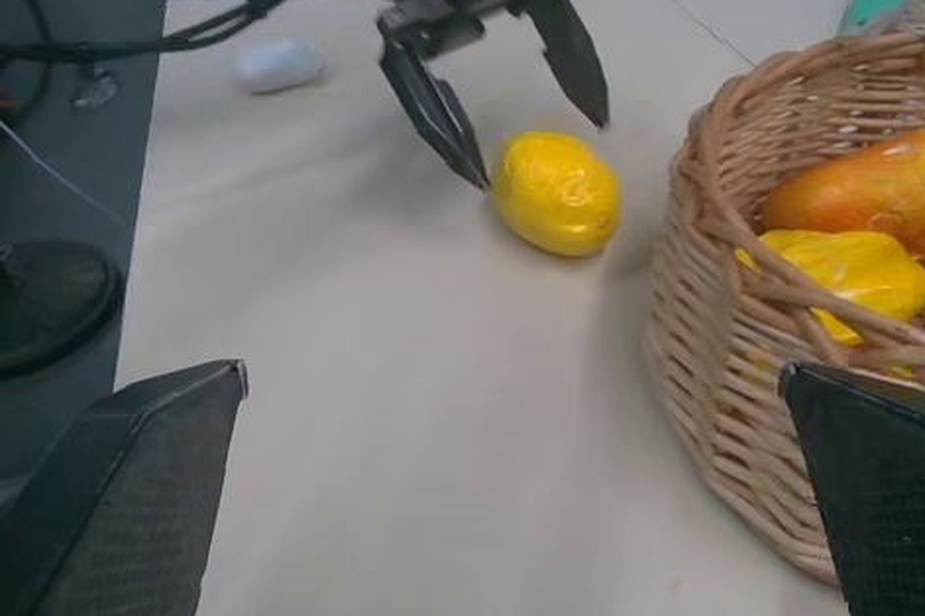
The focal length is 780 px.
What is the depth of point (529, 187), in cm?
34.6
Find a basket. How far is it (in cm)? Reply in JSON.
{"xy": [727, 324], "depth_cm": 22.9}
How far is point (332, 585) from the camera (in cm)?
25.0
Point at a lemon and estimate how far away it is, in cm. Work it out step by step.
Pixel: (556, 193)
Edges: (499, 163), (618, 223)
Apparent size = √((618 − 499)² + (223 − 163)²) = 133 px
True size ≈ 6.1 cm
Distance from the camera = focal length × true size / apparent size = 780 × 6.1 / 133 = 35.8 cm
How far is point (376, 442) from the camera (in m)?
0.29
